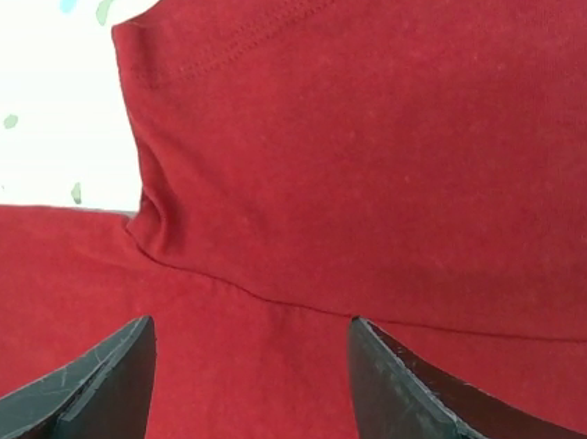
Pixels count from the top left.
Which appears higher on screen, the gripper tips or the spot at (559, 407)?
the gripper tips
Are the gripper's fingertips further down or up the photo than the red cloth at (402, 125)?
down
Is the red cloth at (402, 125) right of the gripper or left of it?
right
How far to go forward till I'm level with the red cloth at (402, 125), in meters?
0.080 m
